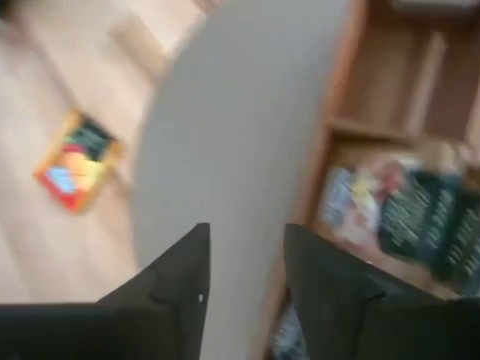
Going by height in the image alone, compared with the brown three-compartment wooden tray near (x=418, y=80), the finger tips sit lower.
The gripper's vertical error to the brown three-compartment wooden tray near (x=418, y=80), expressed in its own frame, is 45 mm up.
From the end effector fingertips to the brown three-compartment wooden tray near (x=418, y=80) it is 165 mm.
